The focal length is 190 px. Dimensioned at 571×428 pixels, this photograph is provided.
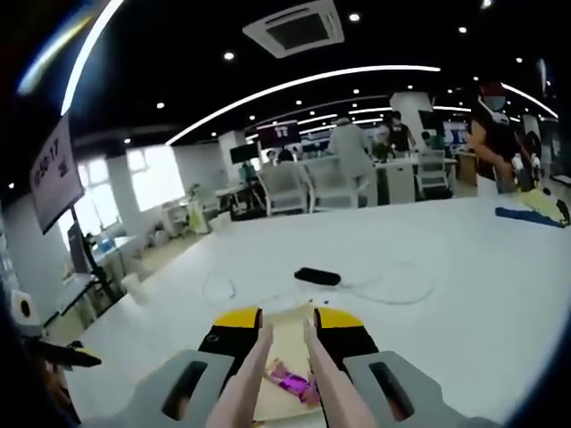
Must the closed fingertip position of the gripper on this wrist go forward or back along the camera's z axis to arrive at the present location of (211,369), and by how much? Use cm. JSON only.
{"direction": "back", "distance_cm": 8.3}

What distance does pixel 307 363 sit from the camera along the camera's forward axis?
221 mm

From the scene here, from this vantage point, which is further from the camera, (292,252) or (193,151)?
(193,151)

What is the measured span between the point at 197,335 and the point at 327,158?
1525 millimetres

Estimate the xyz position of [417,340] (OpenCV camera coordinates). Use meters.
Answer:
(0.198, 0.184, 0.198)

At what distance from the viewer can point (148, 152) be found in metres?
3.80

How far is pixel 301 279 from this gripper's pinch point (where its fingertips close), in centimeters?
31.5

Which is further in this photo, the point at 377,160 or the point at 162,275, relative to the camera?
the point at 377,160

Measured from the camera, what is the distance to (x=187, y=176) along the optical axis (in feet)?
15.87

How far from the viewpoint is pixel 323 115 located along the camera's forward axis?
4.88 metres

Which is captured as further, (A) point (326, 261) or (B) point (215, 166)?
(B) point (215, 166)

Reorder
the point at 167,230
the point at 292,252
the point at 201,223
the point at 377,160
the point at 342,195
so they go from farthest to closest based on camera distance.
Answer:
the point at 167,230
the point at 201,223
the point at 377,160
the point at 342,195
the point at 292,252

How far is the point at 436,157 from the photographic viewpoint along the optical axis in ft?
6.38

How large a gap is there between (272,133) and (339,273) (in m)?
2.55

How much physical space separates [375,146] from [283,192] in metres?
1.73

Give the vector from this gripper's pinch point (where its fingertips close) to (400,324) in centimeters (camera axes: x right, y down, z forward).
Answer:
(17.5, 11.7, 11.4)

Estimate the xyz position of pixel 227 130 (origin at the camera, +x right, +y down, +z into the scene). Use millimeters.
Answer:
(-1904, -2847, 5224)

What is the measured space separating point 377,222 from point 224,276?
22.06 inches

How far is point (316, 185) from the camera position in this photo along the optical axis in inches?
70.53

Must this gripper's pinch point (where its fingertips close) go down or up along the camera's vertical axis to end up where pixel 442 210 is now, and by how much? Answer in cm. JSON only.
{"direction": "up", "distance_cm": 9.8}

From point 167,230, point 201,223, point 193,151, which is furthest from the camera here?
point 193,151

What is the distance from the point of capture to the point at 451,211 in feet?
1.79

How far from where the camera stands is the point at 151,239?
11.901 feet

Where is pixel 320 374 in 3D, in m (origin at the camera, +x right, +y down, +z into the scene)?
(0.013, 0.061, 0.056)

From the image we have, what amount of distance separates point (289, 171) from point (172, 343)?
183.9 cm

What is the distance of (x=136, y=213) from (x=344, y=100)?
20.662ft

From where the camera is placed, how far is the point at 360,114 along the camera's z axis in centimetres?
476.9
